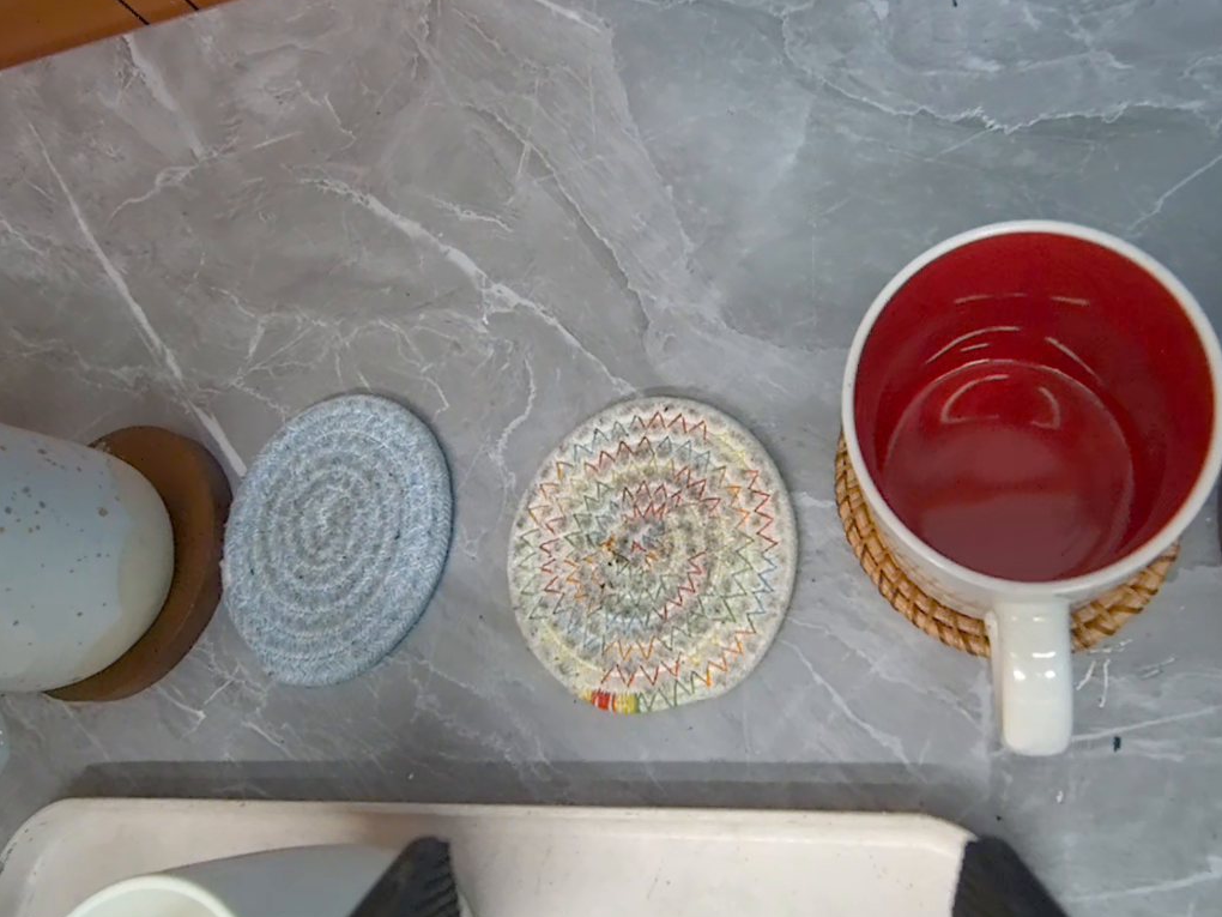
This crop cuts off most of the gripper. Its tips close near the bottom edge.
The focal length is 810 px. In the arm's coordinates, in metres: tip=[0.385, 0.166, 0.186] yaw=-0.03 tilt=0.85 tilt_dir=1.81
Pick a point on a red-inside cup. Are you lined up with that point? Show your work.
Red-inside cup: pixel (1036, 384)
Going straight down, the gripper lands at: (866, 782)
Error right in the picture: about 0.063 m
Error up in the picture: about 0.111 m
Picture right, in the arm's axes = (cos(yaw), sin(yaw)) = (cos(-0.03), sin(-0.03)) = (1.000, -0.030)
Picture up, in the arm's axes = (-sin(yaw), cos(yaw)) = (0.030, 1.000)
Move = error right * picture right + error up * picture up = 0.063 * (1.000, -0.030) + 0.111 * (0.030, 1.000) = (0.066, 0.109) m
Goal = tip + move = (0.385, 0.166) + (0.066, 0.109) = (0.451, 0.275) m
Length of the move = sqrt(0.066^2 + 0.109^2) = 0.127 m
Lined up (within 0.02 m)? 0.127 >= 0.02, so no
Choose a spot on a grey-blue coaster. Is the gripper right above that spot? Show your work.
Grey-blue coaster: pixel (333, 563)
Going straight down, the gripper lands at: (866, 782)
Error right in the picture: about -0.201 m
Error up in the picture: about 0.072 m
Picture right, in the arm's axes = (cos(yaw), sin(yaw)) = (cos(-0.03), sin(-0.03)) = (1.000, -0.030)
Picture up, in the arm's axes = (-sin(yaw), cos(yaw)) = (0.030, 1.000)
Move = error right * picture right + error up * picture up = -0.201 * (1.000, -0.030) + 0.072 * (0.030, 1.000) = (-0.199, 0.078) m
Goal = tip + move = (0.385, 0.166) + (-0.199, 0.078) = (0.186, 0.244) m
Length of the move = sqrt((-0.199)^2 + 0.078^2) = 0.214 m
Lined up (within 0.02 m)? 0.214 >= 0.02, so no
